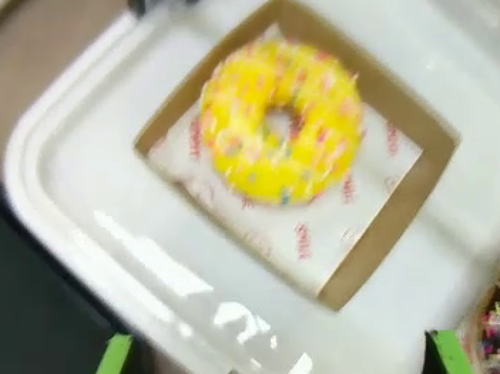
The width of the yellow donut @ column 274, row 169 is 8.9 cm.
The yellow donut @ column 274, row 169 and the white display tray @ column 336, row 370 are 12.5 cm apart.
